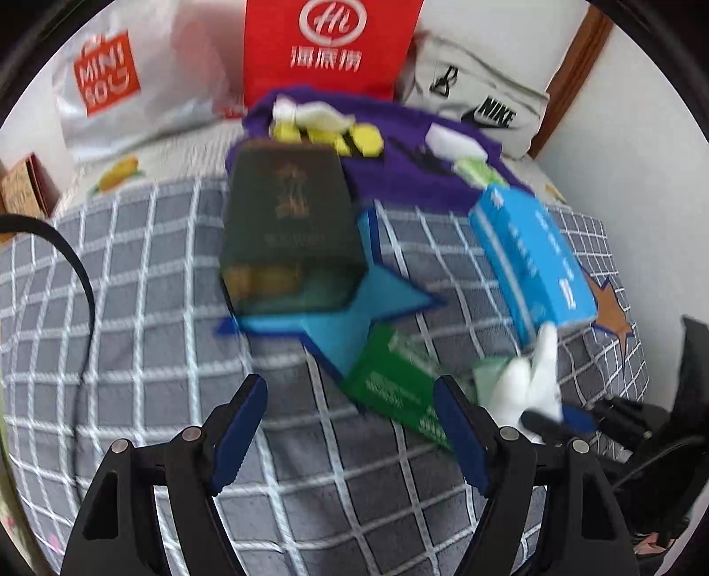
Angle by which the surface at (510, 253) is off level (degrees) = 86
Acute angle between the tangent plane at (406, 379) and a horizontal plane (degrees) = 3
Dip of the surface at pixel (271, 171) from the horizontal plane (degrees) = 1
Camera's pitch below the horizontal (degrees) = 57
